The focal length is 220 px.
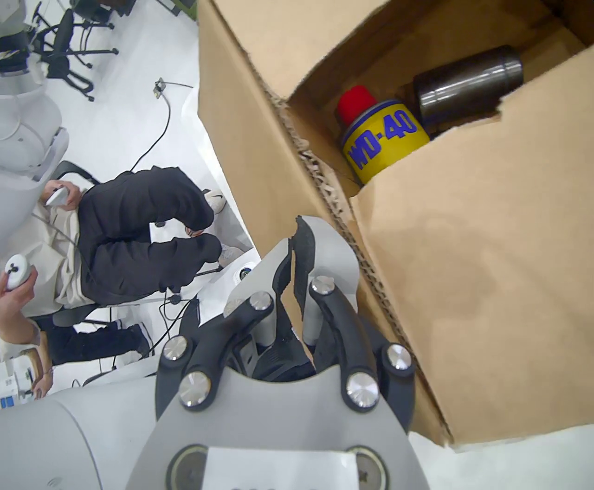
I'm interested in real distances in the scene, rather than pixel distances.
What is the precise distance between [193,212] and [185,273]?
24.1cm

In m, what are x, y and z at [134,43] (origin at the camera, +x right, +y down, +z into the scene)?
(-1.199, -1.516, 1.608)

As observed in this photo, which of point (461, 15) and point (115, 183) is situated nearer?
point (461, 15)

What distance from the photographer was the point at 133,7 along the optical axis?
165.9 cm

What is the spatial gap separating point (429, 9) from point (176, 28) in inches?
73.20

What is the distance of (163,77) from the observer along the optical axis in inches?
56.12

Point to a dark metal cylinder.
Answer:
(468, 93)

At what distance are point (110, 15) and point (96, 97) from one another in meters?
0.801

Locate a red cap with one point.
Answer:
(356, 105)

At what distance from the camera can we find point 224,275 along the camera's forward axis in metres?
0.744

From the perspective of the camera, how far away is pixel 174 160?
4.583 ft

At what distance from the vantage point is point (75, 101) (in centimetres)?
209.5

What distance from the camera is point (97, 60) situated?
1902mm

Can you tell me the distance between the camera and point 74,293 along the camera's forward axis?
0.643 metres

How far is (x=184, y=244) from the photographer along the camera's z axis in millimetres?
700

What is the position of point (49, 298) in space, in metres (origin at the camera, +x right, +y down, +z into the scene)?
(-0.703, 0.180, 0.612)

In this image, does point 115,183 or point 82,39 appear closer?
point 115,183

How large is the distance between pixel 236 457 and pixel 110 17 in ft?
10.570

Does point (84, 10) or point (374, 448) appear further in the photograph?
point (84, 10)
